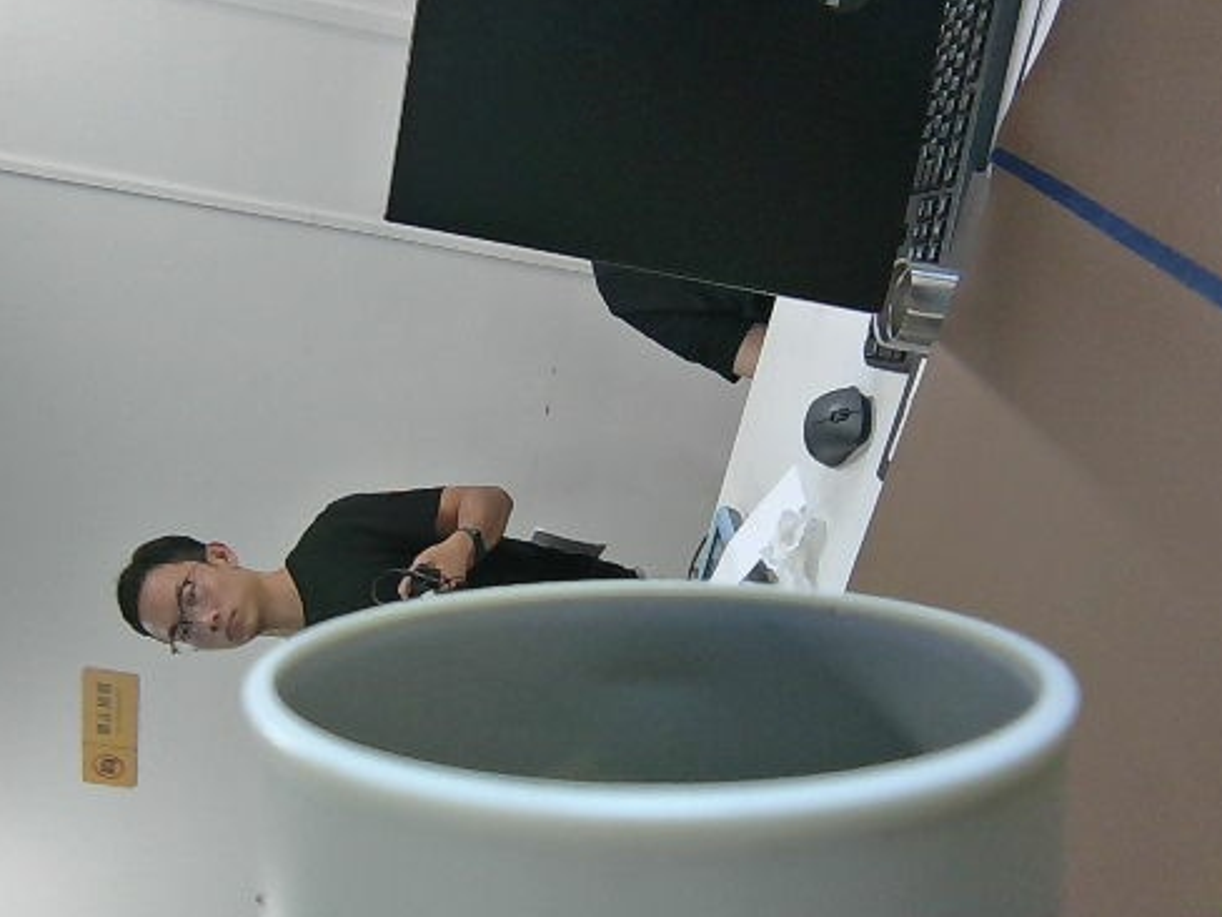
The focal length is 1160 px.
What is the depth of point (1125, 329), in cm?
52.9
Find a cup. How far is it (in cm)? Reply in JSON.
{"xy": [634, 840], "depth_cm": 9.3}
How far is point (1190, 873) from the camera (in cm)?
43.6
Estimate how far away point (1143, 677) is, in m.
0.480
